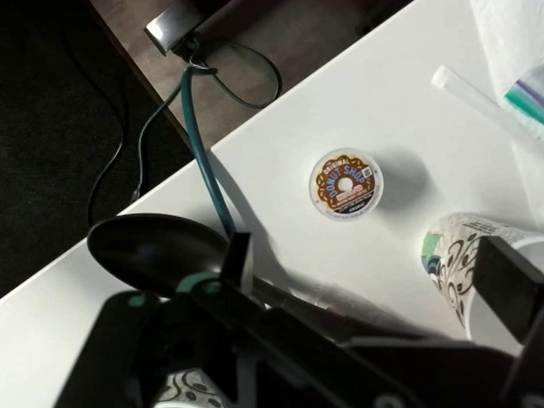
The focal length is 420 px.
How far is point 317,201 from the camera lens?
11.03 inches

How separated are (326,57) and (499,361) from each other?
1167 mm

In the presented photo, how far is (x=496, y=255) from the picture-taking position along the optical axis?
0.471 ft

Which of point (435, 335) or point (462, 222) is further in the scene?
point (435, 335)

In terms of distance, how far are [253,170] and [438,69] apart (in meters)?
0.157

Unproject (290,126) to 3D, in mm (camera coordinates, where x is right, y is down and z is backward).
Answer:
(14, -59, -314)

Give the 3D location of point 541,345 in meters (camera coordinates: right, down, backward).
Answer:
(0.056, 0.030, -0.085)

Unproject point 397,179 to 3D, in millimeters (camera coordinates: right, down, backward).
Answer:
(99, -19, -325)

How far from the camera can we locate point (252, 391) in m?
0.099

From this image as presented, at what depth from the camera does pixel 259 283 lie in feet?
1.024

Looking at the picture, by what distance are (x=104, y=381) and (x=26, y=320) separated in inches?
12.56

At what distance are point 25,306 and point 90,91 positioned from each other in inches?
37.66

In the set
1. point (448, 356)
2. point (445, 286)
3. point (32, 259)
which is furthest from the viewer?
point (32, 259)

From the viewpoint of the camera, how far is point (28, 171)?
121.0 cm

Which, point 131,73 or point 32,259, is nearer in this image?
point 131,73

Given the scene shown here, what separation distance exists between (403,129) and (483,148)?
0.066 meters

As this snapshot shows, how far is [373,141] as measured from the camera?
318 millimetres

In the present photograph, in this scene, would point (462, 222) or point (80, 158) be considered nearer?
point (462, 222)

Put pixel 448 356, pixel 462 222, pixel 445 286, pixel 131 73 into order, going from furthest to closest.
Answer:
pixel 131 73 > pixel 462 222 > pixel 445 286 > pixel 448 356

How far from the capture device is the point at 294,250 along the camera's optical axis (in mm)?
338

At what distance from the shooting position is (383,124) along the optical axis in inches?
12.38

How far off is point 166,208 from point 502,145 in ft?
0.874

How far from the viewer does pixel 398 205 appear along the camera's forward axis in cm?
33.1
